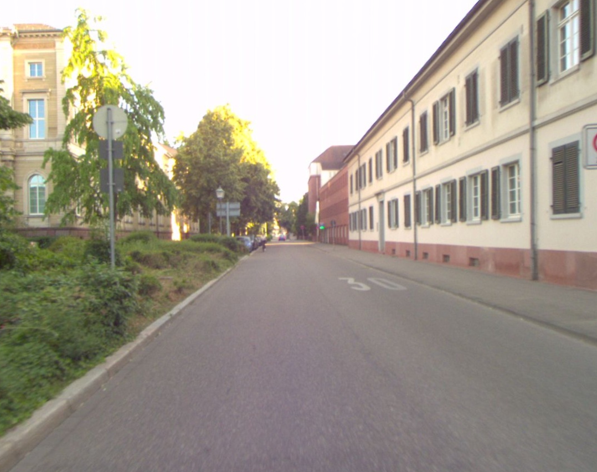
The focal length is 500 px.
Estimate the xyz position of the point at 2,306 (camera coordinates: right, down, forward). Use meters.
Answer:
(-3.73, 0.88, 6.16)

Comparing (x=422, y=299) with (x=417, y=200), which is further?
(x=417, y=200)

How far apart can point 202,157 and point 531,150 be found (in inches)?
1371

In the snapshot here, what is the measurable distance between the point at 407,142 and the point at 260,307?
1780 cm

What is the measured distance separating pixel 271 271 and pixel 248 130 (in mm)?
50866

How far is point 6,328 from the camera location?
5617mm

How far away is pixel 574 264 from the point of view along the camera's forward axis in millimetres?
11765

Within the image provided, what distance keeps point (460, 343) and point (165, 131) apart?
32.0 m

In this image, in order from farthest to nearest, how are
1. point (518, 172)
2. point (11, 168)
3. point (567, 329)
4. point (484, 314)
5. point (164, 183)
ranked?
point (11, 168)
point (164, 183)
point (518, 172)
point (484, 314)
point (567, 329)

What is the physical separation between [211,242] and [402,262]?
10151 millimetres

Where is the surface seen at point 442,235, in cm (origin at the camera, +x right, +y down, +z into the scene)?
(586, -2, 2109)

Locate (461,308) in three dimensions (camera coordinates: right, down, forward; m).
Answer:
(3.45, 1.57, 10.93)

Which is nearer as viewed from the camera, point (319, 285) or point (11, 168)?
point (319, 285)

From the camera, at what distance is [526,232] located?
553 inches

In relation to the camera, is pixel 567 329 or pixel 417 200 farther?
pixel 417 200

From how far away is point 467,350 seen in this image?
708 cm

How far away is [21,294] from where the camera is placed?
24.3 feet

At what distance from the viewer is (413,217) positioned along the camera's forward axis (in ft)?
83.2

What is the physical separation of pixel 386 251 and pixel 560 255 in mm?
19384

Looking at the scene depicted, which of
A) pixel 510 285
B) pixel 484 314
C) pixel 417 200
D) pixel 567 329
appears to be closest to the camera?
pixel 567 329

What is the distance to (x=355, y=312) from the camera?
10.5 m

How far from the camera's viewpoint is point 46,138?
4068 cm

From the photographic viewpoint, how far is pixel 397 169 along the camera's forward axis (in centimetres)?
2852
